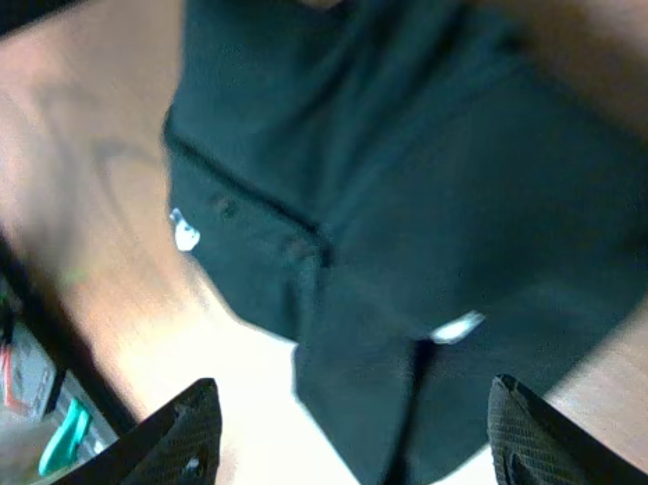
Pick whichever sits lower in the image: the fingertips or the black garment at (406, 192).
the fingertips
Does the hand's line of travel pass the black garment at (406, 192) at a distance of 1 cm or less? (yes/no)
no
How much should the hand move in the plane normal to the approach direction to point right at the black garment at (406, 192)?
right 18 mm; up 24 mm
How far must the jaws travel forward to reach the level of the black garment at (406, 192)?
~77 mm
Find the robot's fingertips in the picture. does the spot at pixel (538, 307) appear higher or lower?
higher
